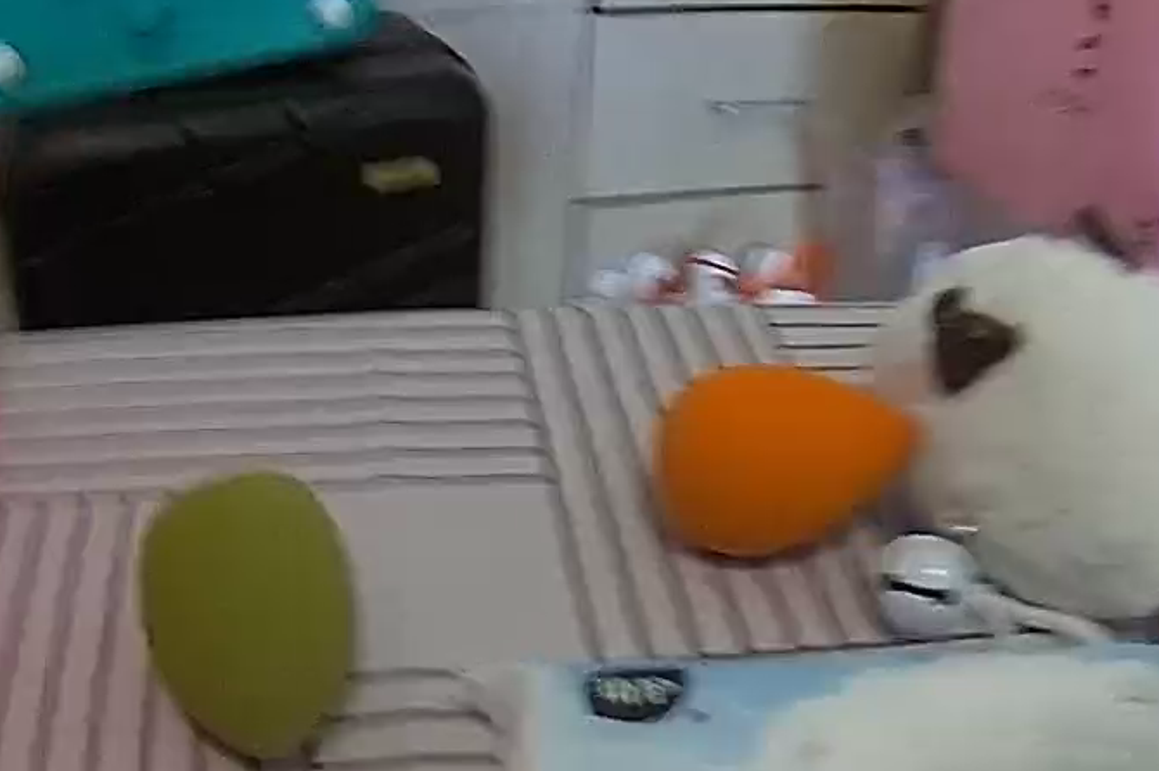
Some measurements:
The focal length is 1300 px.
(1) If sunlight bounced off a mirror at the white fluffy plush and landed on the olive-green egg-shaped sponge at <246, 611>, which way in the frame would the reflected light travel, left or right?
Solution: left
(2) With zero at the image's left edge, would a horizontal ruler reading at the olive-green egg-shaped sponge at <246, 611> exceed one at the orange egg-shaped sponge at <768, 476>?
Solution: no
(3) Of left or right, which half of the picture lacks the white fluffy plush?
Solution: left
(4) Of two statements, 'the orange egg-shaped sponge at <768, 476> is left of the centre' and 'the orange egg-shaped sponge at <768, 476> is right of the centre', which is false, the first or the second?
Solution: the first
